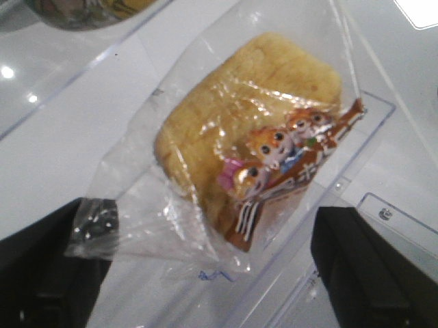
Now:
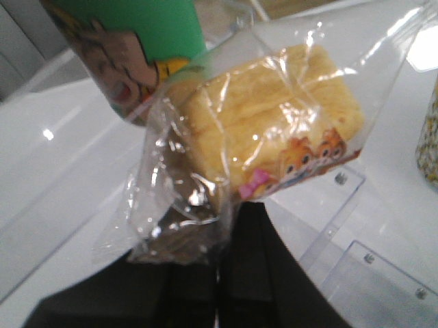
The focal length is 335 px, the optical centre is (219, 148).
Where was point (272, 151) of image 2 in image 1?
moved
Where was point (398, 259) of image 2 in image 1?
[422, 215]
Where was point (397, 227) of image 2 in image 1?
[420, 178]
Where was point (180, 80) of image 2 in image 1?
moved
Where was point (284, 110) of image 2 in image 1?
moved
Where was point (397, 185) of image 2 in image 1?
[421, 130]
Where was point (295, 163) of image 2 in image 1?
moved
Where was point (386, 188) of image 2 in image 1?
[407, 134]
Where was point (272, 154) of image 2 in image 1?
moved
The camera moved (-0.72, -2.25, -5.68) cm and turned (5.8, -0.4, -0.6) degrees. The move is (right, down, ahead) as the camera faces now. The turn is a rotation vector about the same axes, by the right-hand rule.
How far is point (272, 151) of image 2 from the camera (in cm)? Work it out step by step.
Match in image 1: it moved, so can't triangulate
Depth ≈ 10.2 cm
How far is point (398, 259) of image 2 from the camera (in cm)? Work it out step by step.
Match in image 1: (422, 215)
Lens distortion: small
With the camera's turn undone = (422, 215) rotated by (-5.8, 0.4, 0.6) degrees = (430, 254)
Disparity in x = 430 − 398 = 32 px
Pixels from centre = 430 − 219 = 211 px
Depth = (focal length × move right − pixels from centre × move ahead) / disparity = (335 × (-0.72) − 211 × (-5.68)) / 32 = (-241.2 − (-1198.48)) / 32 = 957.28 / 32 = 29.9 cm
